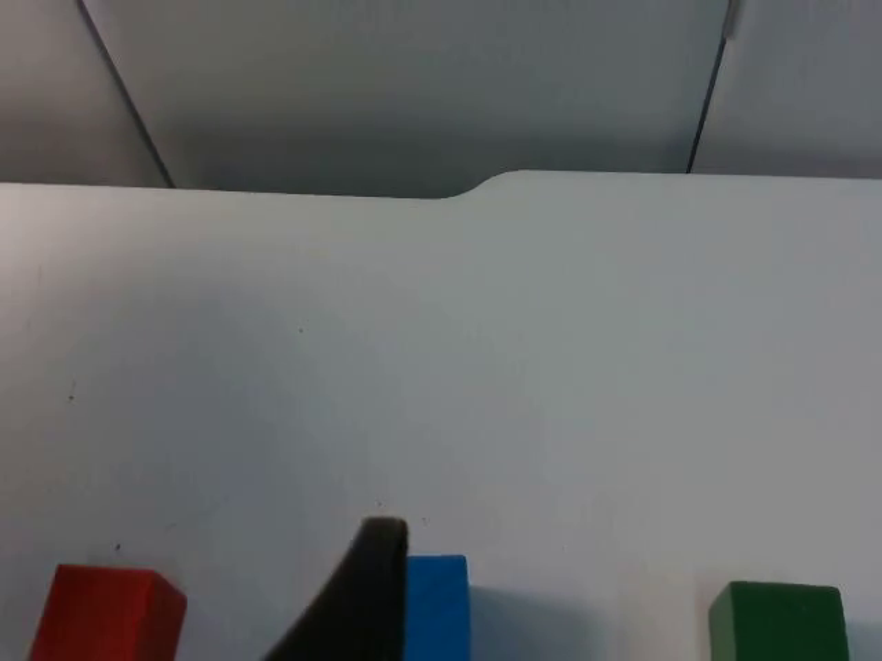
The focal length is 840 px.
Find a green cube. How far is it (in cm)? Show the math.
Location: (779, 624)
Edge pixels: (709, 621), (844, 621)
Size in pixels = 844 - 709 = 135 px
Real size ≈ 6.3 cm
Distance = focal length · real size / size in pixels = 840 · 6.3 / 135 = 39.2 cm
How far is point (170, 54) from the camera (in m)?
0.57
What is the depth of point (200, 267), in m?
0.57
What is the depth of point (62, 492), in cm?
48.8
